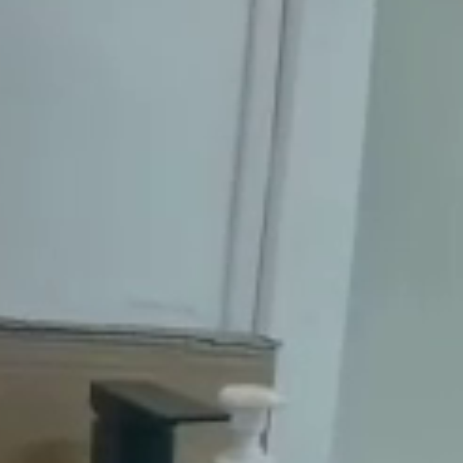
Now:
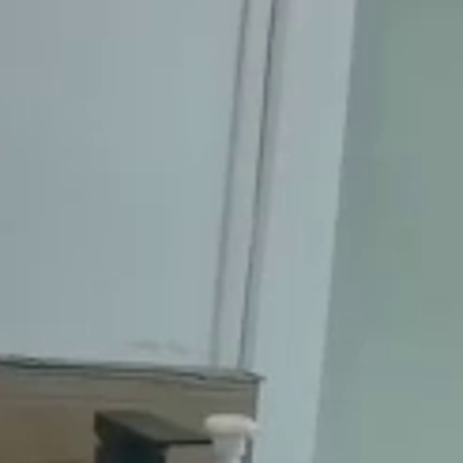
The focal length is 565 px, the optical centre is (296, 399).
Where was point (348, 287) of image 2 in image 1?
[363, 250]
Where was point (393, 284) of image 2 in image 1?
[410, 247]
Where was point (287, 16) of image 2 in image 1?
out of view
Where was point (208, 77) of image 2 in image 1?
[219, 7]
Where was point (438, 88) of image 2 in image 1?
[458, 41]
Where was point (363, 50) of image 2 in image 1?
out of view
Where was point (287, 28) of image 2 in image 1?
out of view
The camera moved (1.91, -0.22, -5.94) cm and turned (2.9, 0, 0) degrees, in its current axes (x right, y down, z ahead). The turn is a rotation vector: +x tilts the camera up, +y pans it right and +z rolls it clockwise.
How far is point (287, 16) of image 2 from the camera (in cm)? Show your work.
Same point in image 1: out of view, so can't triangulate
Depth by eye ≈ 53.8 cm
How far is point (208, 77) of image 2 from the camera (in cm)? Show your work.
Same point in image 1: (219, 7)
Lens distortion: too large to triangulate
Depth by eye ≈ 51.9 cm
